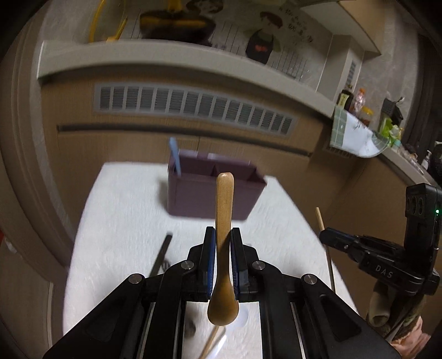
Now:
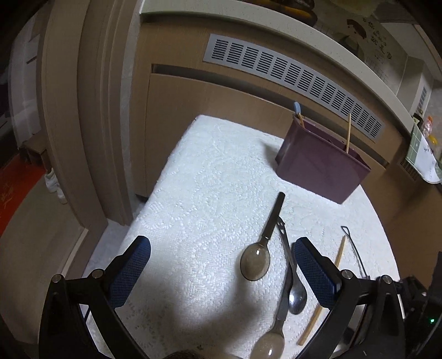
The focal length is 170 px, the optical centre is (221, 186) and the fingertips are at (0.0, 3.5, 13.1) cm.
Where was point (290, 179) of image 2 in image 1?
[181, 213]
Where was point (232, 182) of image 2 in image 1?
[125, 235]
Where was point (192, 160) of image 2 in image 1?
[93, 222]
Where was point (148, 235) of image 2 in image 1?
[73, 294]
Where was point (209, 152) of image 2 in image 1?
[106, 209]
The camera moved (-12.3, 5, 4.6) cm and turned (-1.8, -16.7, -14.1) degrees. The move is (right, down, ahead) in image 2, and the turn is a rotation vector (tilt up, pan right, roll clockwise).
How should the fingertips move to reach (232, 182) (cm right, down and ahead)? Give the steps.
Same point in image 1: (125, 235)
Lens distortion: too large to triangulate
Depth: about 25.6 cm
Right of the camera = (x - centre x) * depth / focal length = (232 - 221) * 25.6 / 170 = 1.7 cm
Down from the camera = (y - centre y) * depth / focal length = (182 - 186) * 25.6 / 170 = -0.6 cm
From the fingertips = (right, down, depth) - fingertips = (1.7, -0.6, 25.6) - (0.0, 3.5, 13.1) = (1.7, -4.1, 12.5) cm
Would the fingertips close on that exact spot? no
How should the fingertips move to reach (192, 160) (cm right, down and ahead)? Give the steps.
Same point in image 1: (93, 222)
Lens distortion: too large to triangulate
Depth: about 26.9 cm
Right of the camera: about -4.7 cm
Down from the camera: about -4.3 cm
From the fingertips = (right, down, depth) - fingertips = (-4.7, -4.3, 26.9) - (0.0, 3.5, 13.1) = (-4.7, -7.8, 13.8) cm
Would the fingertips close on that exact spot? no
